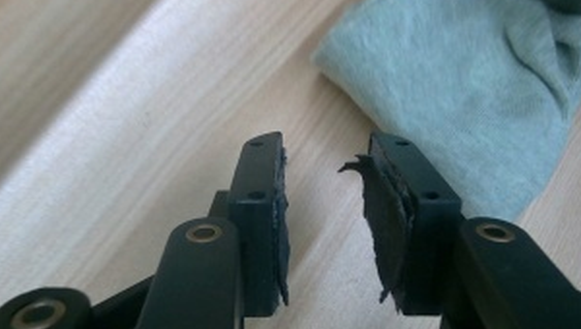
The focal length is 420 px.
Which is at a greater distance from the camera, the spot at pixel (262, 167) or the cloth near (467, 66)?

The cloth near (467, 66).

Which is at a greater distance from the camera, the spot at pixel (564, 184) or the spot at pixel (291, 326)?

The spot at pixel (564, 184).

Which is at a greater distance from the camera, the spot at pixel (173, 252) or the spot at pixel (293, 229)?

The spot at pixel (293, 229).

